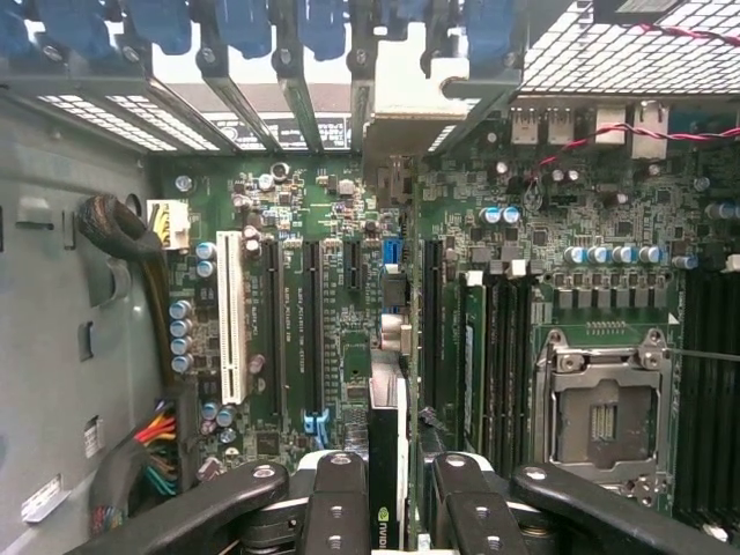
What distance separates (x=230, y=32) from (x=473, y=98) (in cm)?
7.2

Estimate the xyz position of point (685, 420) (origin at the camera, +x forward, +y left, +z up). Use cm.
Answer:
(25.0, -17.6, -7.6)

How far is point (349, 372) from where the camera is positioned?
24.1cm

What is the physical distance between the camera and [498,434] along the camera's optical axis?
0.243m

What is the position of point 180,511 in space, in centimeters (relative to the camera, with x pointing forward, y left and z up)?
(8.4, 3.5, -4.3)

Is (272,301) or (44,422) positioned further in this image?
(272,301)

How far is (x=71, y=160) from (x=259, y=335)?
0.375ft

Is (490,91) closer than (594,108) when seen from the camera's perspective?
Yes

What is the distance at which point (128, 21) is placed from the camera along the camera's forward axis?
0.115m

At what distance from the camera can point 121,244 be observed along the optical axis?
0.172 metres

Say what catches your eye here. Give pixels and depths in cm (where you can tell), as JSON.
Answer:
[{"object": "green motherboard", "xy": [289, 220], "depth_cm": 23.3}, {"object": "gpu", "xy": [387, 431]}, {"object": "CPU socket", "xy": [600, 415], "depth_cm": 24.6}]

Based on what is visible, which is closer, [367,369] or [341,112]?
[341,112]

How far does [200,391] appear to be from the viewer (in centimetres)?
23.5

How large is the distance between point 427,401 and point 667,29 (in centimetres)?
18.3

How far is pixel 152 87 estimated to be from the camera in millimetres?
128

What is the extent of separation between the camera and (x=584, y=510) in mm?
86

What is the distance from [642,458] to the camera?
249mm

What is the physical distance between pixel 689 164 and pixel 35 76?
0.938 ft
